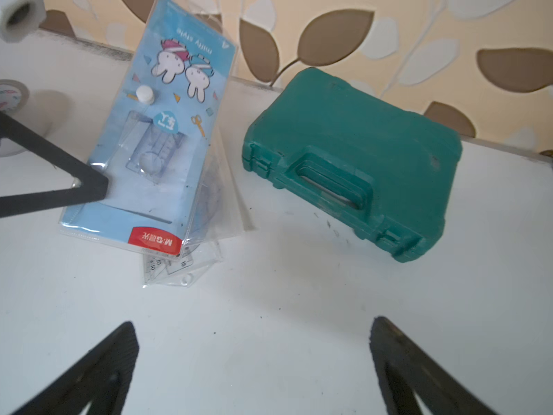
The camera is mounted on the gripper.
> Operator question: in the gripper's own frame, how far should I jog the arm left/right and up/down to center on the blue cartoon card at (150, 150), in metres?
0.084 m to the left; 0.038 m up
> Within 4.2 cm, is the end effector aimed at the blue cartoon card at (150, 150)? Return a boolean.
False
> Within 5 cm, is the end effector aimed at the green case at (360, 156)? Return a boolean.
False
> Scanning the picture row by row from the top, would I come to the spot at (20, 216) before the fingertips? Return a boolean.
True
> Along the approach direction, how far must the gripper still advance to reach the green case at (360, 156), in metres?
~0.210 m
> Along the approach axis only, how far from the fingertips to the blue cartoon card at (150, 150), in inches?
~5.0 in
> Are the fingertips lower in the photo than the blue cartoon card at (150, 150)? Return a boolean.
True
